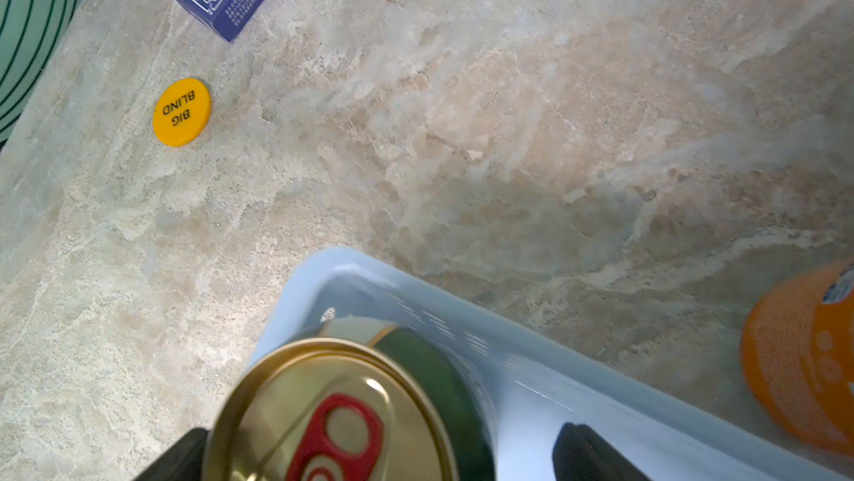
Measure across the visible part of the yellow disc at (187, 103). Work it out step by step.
Actual size ≈ 5.1 cm
Opposite edges: (162, 142), (201, 83)
Size in the image = √((201 - 162)² + (142 - 83)²) = 71 px
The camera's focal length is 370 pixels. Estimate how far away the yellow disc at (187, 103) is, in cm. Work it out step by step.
Distance from the camera = focal length × actual size / size in the image = 370 × 5.1 / 71 = 26.6 cm
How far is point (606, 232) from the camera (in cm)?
17.3
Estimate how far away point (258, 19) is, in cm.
28.0
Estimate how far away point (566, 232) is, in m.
0.18
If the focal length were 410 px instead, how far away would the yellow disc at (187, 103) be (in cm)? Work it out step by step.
Distance from the camera = focal length × actual size / size in the image = 410 × 5.1 / 71 = 29.5 cm
